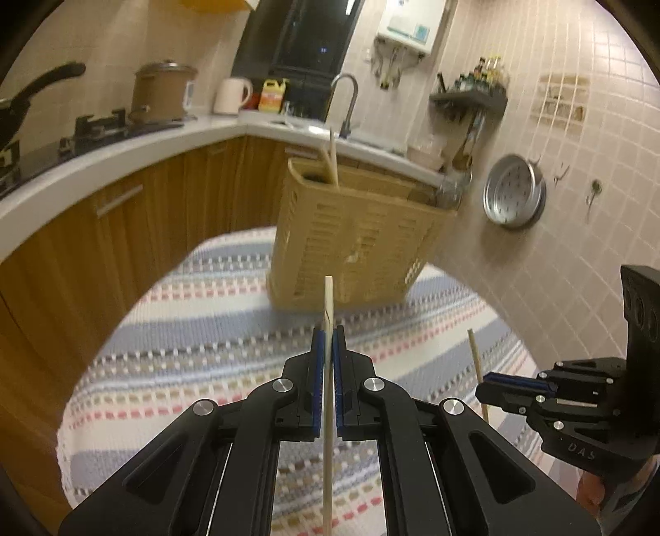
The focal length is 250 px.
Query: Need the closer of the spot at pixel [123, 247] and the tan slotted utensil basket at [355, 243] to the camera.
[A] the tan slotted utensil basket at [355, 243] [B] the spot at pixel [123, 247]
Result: A
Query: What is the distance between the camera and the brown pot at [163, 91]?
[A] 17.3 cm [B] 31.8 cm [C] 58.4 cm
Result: C
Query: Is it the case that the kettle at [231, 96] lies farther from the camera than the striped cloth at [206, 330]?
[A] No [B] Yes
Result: B
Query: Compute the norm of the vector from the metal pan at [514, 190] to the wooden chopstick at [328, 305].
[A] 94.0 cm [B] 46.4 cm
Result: A
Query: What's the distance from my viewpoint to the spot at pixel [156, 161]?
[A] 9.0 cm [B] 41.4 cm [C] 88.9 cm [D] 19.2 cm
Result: B
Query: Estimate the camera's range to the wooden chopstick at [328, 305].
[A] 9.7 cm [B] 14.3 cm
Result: B
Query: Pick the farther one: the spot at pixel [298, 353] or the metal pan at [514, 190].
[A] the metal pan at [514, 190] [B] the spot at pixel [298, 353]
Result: A
